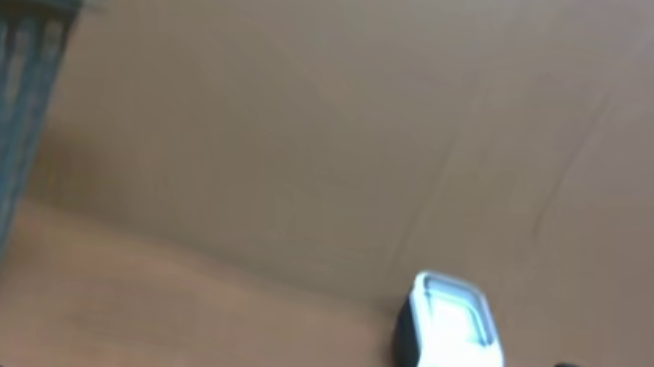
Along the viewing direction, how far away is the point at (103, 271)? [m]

0.519 m

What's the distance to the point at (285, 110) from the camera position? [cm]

60.8 cm

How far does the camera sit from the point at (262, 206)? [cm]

63.6 cm

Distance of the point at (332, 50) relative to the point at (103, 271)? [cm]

35.9 cm

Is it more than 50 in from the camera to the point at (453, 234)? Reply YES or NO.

NO

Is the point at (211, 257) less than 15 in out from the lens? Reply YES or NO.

NO

